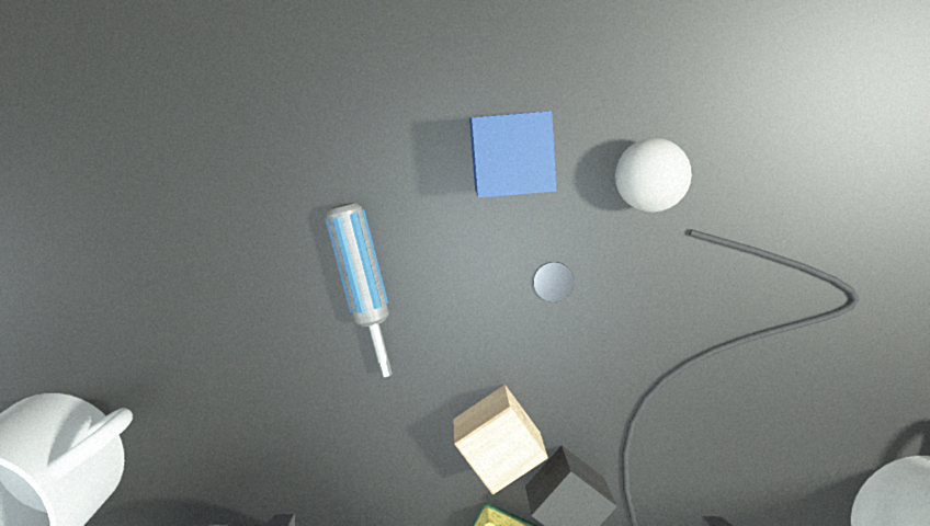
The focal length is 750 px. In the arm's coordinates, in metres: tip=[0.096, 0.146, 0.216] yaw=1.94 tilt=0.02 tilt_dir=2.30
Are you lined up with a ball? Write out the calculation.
Ball: pixel (653, 174)
Where the gripper would land: (462, 256)
Offset right in the picture: about 0.104 m
Offset up in the picture: about 0.055 m
Picture right, in the arm's axes = (cos(yaw), sin(yaw)) = (cos(1.94), sin(1.94)) = (-0.361, 0.933)
Picture up, in the arm's axes = (-sin(yaw), cos(yaw)) = (-0.933, -0.361)
Move = offset right * picture right + offset up * picture up = 0.104 * (-0.361, 0.933) + 0.055 * (-0.933, -0.361) = (-0.089, 0.077) m
Target = tip + move = (0.096, 0.146) + (-0.089, 0.077) = (0.007, 0.223) m
Length of the move = sqrt((-0.089)^2 + 0.077^2) = 0.118 m
Lined up (within 0.02 m)? 0.118 >= 0.02, so no
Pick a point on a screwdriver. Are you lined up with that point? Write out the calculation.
Screwdriver: pixel (360, 273)
Where the gripper would land: (462, 256)
Offset right in the picture: about -0.061 m
Offset up in the picture: about -0.006 m
Picture right, in the arm's axes = (cos(yaw), sin(yaw)) = (cos(1.94), sin(1.94)) = (-0.361, 0.933)
Picture up, in the arm's axes = (-sin(yaw), cos(yaw)) = (-0.933, -0.361)
Move = offset right * picture right + offset up * picture up = -0.061 * (-0.361, 0.933) + (-0.006) * (-0.933, -0.361) = (0.028, -0.055) m
Target = tip + move = (0.096, 0.146) + (0.028, -0.055) = (0.124, 0.091) m
Length of the move = sqrt(0.028^2 + (-0.055)^2) = 0.062 m
Lined up (within 0.02 m)? 0.062 >= 0.02, so no
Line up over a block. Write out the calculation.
Block: pixel (568, 493)
Where the gripper would land: (462, 256)
Offset right in the picture: about 0.065 m
Offset up in the picture: about -0.139 m
Picture right, in the arm's axes = (cos(yaw), sin(yaw)) = (cos(1.94), sin(1.94)) = (-0.361, 0.933)
Picture up, in the arm's axes = (-sin(yaw), cos(yaw)) = (-0.933, -0.361)
Move = offset right * picture right + offset up * picture up = 0.065 * (-0.361, 0.933) + (-0.139) * (-0.933, -0.361) = (0.106, 0.111) m
Target = tip + move = (0.096, 0.146) + (0.106, 0.111) = (0.202, 0.257) m
Length of the move = sqrt(0.106^2 + 0.111^2) = 0.153 m
Lined up before the move (within 0.02 m)? 0.153 >= 0.02, so no
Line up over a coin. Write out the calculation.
Coin: pixel (553, 282)
Where the gripper would land: (462, 256)
Offset right in the picture: about 0.056 m
Offset up in the picture: about -0.015 m
Picture right, in the arm's axes = (cos(yaw), sin(yaw)) = (cos(1.94), sin(1.94)) = (-0.361, 0.933)
Picture up, in the arm's axes = (-sin(yaw), cos(yaw)) = (-0.933, -0.361)
Move = offset right * picture right + offset up * picture up = 0.056 * (-0.361, 0.933) + (-0.015) * (-0.933, -0.361) = (-0.006, 0.058) m
Target = tip + move = (0.096, 0.146) + (-0.006, 0.058) = (0.090, 0.204) m
Length of the move = sqrt((-0.006)^2 + 0.058^2) = 0.058 m
Lined up before the move (within 0.02 m)? 0.058 >= 0.02, so no
